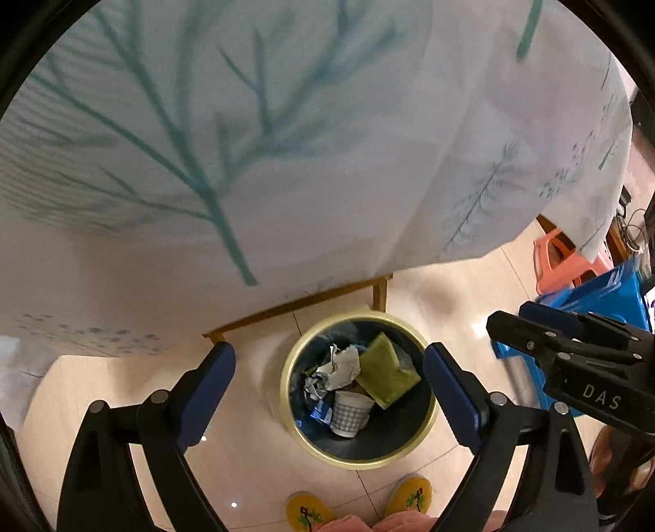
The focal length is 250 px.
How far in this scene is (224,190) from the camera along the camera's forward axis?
0.064m

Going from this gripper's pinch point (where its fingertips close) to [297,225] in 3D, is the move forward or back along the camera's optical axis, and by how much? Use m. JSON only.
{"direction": "back", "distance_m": 0.041}

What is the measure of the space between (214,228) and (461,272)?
48.5cm

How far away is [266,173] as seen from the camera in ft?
0.211

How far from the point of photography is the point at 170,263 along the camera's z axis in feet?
0.263

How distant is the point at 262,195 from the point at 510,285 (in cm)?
57.0

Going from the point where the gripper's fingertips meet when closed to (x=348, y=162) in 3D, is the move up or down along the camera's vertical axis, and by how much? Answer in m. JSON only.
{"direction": "up", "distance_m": 0.070}

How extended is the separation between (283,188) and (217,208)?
0.068ft

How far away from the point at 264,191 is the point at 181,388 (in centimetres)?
7.3

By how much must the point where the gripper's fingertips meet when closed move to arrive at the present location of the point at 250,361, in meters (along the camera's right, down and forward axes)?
(-0.143, 0.125, 0.314)

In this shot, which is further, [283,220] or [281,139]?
[283,220]

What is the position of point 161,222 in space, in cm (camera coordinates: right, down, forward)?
(-4.9, -1.7, 6.3)

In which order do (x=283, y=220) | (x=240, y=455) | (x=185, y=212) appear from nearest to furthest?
(x=185, y=212) → (x=283, y=220) → (x=240, y=455)

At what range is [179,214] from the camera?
64 millimetres

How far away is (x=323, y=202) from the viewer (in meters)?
0.083

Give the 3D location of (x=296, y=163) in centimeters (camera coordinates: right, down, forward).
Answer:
(-0.8, -3.2, 6.5)

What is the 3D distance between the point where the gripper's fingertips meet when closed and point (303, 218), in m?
0.071

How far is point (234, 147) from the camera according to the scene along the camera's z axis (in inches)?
2.09

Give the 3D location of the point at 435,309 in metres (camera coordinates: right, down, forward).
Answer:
(0.196, 0.057, 0.421)

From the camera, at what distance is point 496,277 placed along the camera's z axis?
45.3 cm

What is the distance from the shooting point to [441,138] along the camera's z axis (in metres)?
0.070

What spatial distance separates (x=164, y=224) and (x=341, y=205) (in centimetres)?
6.0

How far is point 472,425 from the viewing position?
0.199 feet

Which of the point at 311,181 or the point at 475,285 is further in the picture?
the point at 475,285

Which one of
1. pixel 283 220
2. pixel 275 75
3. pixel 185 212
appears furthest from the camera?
pixel 283 220

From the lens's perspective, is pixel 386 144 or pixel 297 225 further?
pixel 297 225
